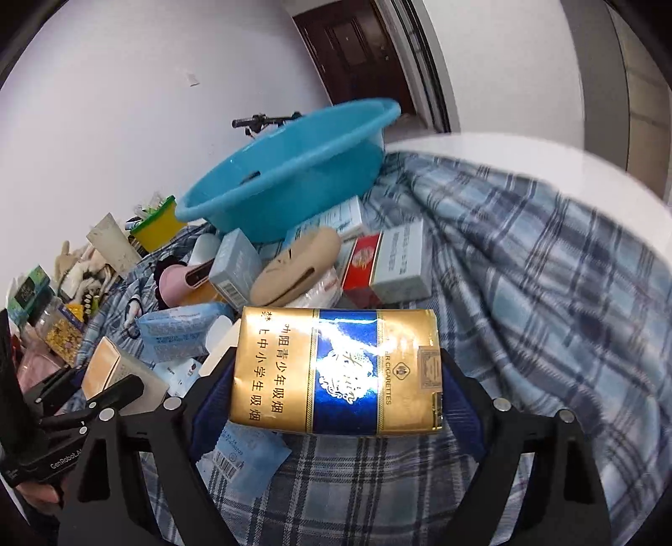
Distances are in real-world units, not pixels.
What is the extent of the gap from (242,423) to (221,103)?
164.9cm

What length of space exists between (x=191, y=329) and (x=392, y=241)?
168 mm

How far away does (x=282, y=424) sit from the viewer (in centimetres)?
8.9

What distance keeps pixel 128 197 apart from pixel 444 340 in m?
1.03

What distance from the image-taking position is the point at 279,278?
0.16 meters

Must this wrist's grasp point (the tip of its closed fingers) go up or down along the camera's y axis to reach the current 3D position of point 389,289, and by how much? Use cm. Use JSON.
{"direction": "up", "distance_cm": 3.1}

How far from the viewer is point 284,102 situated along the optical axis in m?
1.89

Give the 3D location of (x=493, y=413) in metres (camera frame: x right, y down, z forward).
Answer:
(0.052, 0.043, 0.064)

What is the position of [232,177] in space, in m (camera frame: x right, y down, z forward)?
(-0.187, -0.189, 0.422)

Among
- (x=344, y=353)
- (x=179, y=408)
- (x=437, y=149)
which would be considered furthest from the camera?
(x=437, y=149)

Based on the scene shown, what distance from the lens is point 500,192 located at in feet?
0.66

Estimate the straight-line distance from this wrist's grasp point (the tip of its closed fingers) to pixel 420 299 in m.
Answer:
0.07

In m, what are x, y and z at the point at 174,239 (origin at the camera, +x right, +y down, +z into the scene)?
(-0.316, -0.082, 0.435)

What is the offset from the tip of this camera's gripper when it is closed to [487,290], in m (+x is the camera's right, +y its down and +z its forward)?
(0.093, -0.031, 0.010)

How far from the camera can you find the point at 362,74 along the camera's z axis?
113.01 inches

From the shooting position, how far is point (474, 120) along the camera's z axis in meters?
1.09

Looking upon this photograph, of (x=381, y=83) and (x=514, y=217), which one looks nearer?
(x=514, y=217)

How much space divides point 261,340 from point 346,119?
409mm

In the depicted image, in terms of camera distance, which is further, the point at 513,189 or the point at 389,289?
the point at 513,189

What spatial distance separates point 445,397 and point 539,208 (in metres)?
0.20

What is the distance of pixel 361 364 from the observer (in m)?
0.10

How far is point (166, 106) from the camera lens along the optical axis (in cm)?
78.9

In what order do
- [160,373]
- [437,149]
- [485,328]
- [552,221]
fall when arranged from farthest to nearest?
[437,149] > [160,373] > [552,221] > [485,328]

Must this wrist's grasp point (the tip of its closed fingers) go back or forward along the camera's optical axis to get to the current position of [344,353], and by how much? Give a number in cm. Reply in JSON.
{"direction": "back", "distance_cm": 2.8}

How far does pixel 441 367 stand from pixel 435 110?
9.382 feet

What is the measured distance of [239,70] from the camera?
127.4cm

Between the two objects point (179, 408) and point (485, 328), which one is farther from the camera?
point (485, 328)
